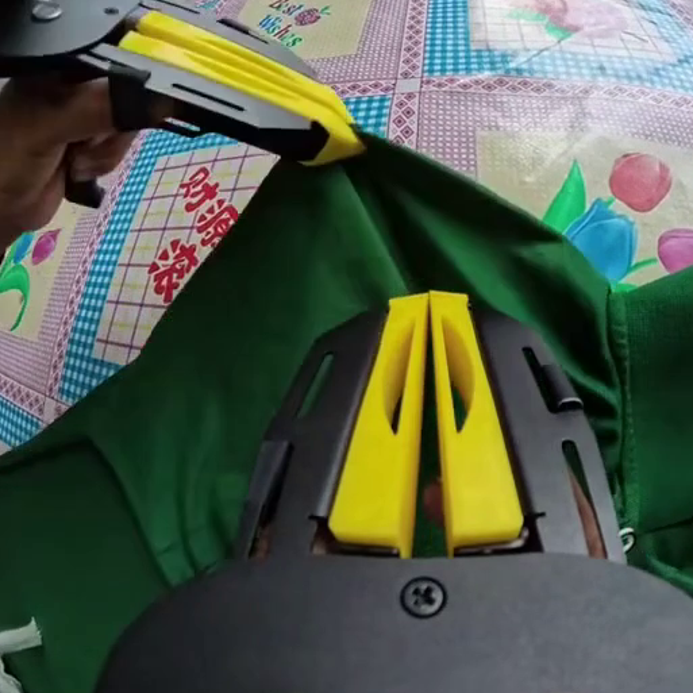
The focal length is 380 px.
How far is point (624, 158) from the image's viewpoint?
0.592 feet

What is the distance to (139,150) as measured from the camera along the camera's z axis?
0.341 m

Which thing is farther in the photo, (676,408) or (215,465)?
(215,465)

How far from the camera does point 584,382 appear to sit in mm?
144

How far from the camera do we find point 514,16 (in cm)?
24.2

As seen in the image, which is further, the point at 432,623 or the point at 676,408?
the point at 676,408

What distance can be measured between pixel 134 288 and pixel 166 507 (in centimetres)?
16.7

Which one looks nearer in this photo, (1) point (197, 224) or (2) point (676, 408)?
(2) point (676, 408)

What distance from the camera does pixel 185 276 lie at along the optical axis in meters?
0.266

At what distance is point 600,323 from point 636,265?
0.212ft

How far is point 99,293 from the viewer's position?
29.8cm

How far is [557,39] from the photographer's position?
22.1cm

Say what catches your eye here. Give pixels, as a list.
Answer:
- green t-shirt [216,327]

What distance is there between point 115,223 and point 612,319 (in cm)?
39.5

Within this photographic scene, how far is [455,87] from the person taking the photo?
0.235 meters

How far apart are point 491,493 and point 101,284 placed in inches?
13.59

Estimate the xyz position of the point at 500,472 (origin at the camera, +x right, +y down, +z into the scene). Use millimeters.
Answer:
(29, 25, 67)

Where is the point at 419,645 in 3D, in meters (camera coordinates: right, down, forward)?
(0.007, 0.042, 0.043)
